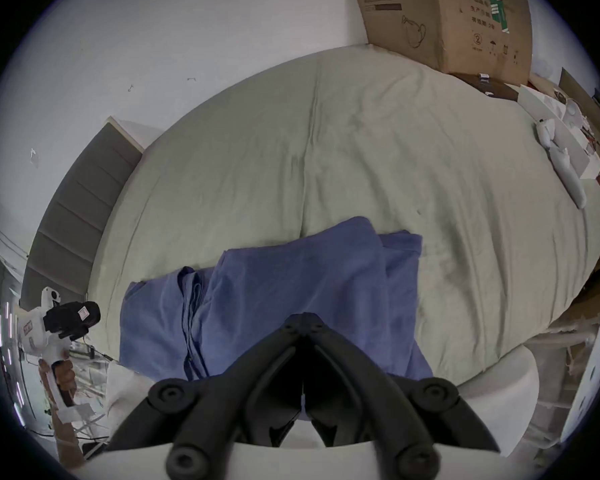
Identify whichever of the spot at pixel (177, 267) and the spot at pixel (265, 323) lies farther from the camera. Reply in plain English. -> Given the spot at pixel (177, 267) and the spot at pixel (265, 323), the farther one from the lens is the spot at pixel (177, 267).
From the viewpoint of this shot, is the spot at pixel (435, 140) under 500 millimeters away? -> yes
Which has more distance from the camera: the spot at pixel (305, 86) or the spot at pixel (426, 275)? Reply in plain English. -> Comparing the spot at pixel (305, 86) and the spot at pixel (426, 275), the more distant object is the spot at pixel (305, 86).
